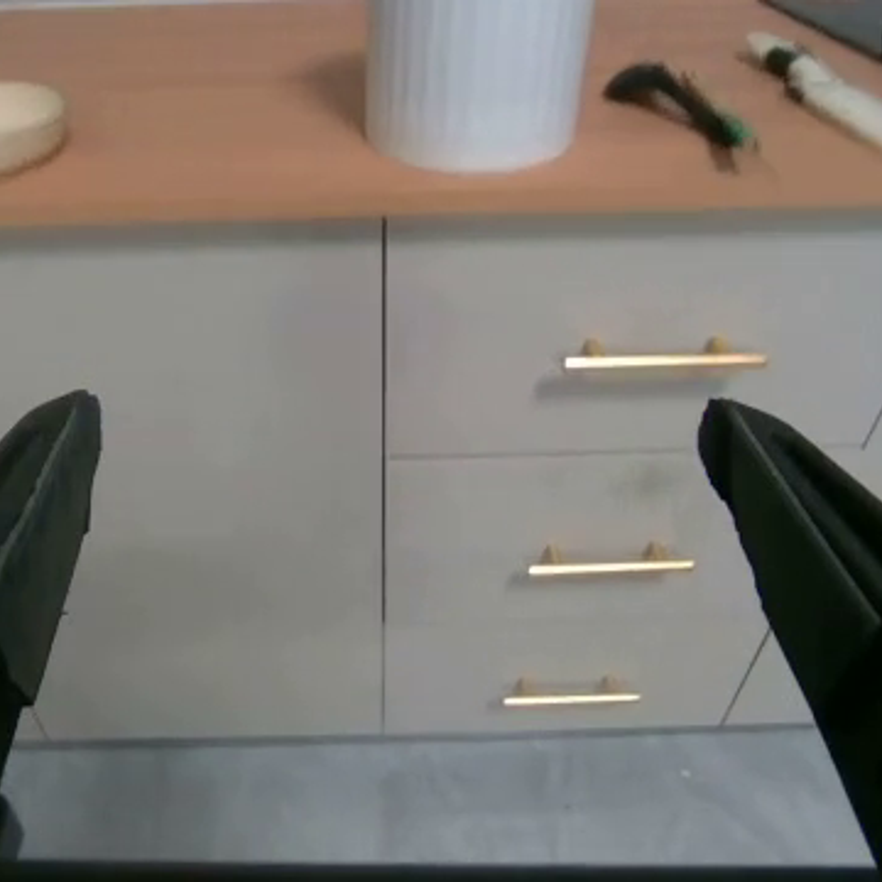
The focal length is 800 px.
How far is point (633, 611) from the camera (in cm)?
77.8
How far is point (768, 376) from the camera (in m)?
0.60
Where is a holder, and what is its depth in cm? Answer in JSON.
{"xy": [478, 72], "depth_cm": 45.8}
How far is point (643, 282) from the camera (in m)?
0.54
